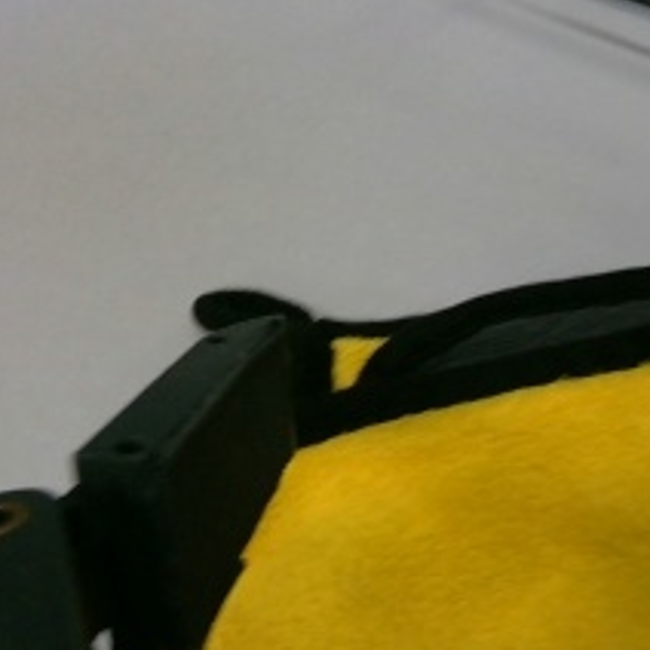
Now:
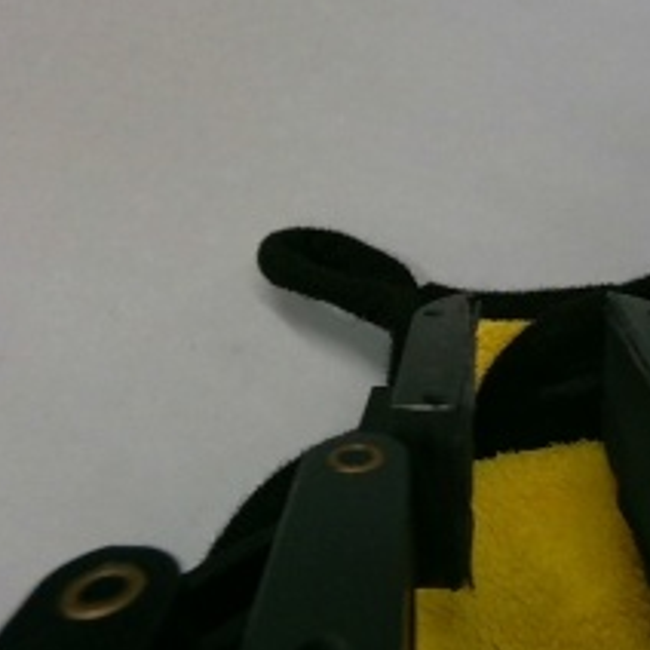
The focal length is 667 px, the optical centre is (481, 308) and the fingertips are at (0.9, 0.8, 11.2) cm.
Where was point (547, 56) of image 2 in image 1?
[428, 144]
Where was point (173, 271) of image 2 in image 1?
[128, 330]
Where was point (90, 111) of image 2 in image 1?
[62, 216]
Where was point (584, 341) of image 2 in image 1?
[432, 344]
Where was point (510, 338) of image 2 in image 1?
[374, 350]
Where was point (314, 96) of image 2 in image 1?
[242, 189]
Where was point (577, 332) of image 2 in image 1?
[425, 339]
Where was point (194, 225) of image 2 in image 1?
[145, 294]
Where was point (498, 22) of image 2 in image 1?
[390, 122]
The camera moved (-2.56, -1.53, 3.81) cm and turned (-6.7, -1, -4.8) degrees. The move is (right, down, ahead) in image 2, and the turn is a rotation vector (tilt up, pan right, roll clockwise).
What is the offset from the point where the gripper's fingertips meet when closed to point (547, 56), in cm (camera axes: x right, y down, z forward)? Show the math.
Same point in image 1: (428, 144)
Lens distortion: small
Without the rotation = (428, 144) rotated by (6.7, 1, 4.8) degrees = (456, 55)
Shift in x = 456 - 547 = -91 px
Pixels from centre = 456 - 481 = -25 px
Depth = (focal length * move right - pixels from centre * move ahead) / shift = (667 * (-2.56) - (-25) * 3.81) / (-91) = (-1707.52 - (-95.25)) / (-91) = -1612.27 / (-91) = 17.7 cm
Right of the camera = (x - centre x) * depth / focal length = (547 - 481) * 17.7 / 667 = 1.8 cm
Down from the camera = (y - centre y) * depth / focal length = (56 - 308) * 17.7 / 667 = -6.7 cm
Offset = (right, down, depth) - fingertips = (1.8, -6.7, 17.7) - (0.9, 0.8, 11.2) = (0.9, -7.5, 6.5) cm
Would the fingertips close on that exact spot? no
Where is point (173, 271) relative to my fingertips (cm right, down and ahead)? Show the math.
Same point in image 1: (128, 330)
Lens distortion: small
Without the rotation = (128, 330) rotated by (6.7, 1, 4.8) degrees = (144, 223)
Shift in y = 223 - 271 = -48 px
Pixels from centre = 223 - 308 = -85 px
Depth = (focal length * move down - pixels from centre * move ahead) / shift = (667 * (-1.53) - (-85) * 3.81) / (-48) = (-1020.51 - (-323.85)) / (-48) = -696.66 / (-48) = 14.5 cm
Right of the camera = (x - centre x) * depth / focal length = (173 - 481) * 14.5 / 667 = -6.7 cm
Down from the camera = (y - centre y) * depth / focal length = (271 - 308) * 14.5 / 667 = -0.8 cm
Offset = (right, down, depth) - fingertips = (-6.7, -0.8, 14.5) - (0.9, 0.8, 11.2) = (-7.6, -1.6, 3.3) cm
Would the fingertips close on that exact spot? no
